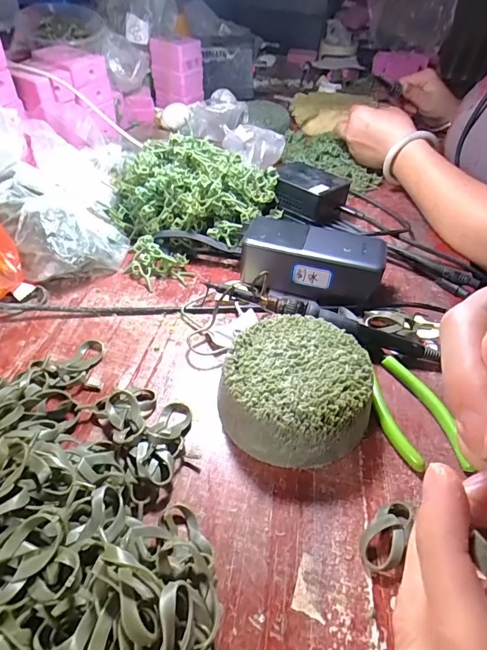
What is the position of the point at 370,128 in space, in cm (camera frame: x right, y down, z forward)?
(16.6, -25.6, 54.7)

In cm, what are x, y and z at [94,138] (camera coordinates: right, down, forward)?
(-17.3, -21.6, 48.5)

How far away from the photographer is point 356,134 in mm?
555

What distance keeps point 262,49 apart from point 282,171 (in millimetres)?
710

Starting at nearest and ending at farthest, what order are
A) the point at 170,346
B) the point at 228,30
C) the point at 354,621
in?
the point at 354,621
the point at 170,346
the point at 228,30

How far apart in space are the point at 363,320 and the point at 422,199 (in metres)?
0.207

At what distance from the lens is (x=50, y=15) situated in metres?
0.574

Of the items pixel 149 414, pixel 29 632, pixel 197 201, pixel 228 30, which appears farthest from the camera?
pixel 228 30

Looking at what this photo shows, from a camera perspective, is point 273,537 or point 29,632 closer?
point 29,632

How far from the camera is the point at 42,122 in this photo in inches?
18.72

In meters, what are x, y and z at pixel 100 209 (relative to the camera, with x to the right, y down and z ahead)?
(-0.153, -0.124, 0.448)

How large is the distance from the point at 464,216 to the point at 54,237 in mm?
423

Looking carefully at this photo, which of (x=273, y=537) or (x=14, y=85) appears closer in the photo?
(x=273, y=537)

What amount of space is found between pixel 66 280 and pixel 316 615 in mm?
340

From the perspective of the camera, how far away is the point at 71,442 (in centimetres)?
27.7

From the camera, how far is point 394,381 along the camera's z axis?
33.7 centimetres

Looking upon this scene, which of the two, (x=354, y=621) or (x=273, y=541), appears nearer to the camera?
(x=354, y=621)

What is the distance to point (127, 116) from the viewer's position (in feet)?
2.214

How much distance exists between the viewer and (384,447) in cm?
29.5

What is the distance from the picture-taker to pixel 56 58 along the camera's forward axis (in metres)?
0.512

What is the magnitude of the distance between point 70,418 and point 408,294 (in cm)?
32.6

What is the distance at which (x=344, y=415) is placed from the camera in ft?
0.869

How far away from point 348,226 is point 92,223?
0.277 meters
